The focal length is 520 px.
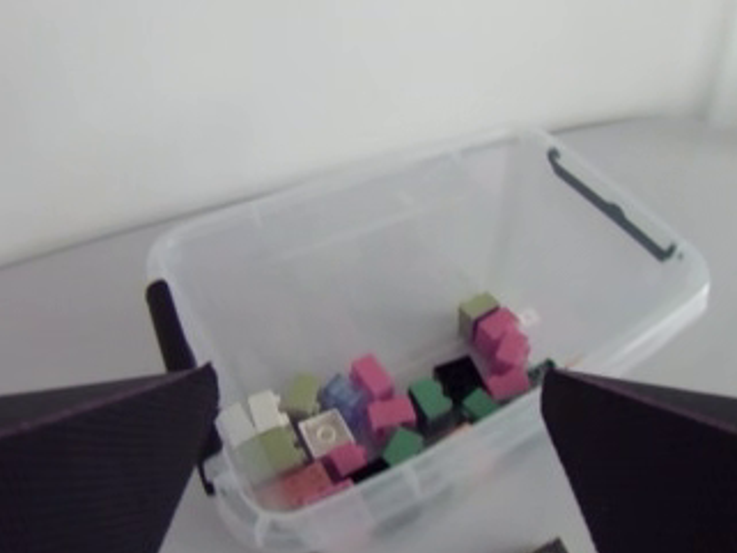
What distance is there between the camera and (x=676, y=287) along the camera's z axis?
0.28 meters

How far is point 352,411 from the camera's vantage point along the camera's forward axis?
373mm

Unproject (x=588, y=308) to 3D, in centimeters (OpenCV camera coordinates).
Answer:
(16.1, 2.5, 35.7)

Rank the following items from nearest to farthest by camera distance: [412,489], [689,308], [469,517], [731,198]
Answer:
[412,489]
[689,308]
[469,517]
[731,198]

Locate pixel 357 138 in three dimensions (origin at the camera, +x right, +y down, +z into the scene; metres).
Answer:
(-0.014, -0.164, 0.607)

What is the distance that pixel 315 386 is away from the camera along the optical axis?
382mm

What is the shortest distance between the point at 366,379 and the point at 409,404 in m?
0.04

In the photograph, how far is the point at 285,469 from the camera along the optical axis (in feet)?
1.10

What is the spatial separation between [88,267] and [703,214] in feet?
2.44

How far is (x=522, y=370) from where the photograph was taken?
38.5 cm

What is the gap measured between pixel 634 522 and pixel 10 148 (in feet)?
1.95

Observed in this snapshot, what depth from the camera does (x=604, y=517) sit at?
77mm

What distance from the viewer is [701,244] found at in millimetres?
521

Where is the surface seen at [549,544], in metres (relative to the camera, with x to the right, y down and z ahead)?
(0.119, 0.181, 0.299)

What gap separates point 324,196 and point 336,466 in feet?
0.59

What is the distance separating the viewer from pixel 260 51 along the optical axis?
1.607 ft

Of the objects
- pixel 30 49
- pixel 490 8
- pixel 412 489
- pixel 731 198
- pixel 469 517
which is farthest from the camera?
pixel 731 198

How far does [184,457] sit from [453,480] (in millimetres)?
137

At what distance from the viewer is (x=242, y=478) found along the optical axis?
0.633 feet

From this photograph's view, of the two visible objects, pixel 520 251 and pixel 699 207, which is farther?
pixel 699 207

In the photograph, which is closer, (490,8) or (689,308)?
(689,308)

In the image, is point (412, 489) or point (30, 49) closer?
point (412, 489)

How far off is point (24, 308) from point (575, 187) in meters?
0.55
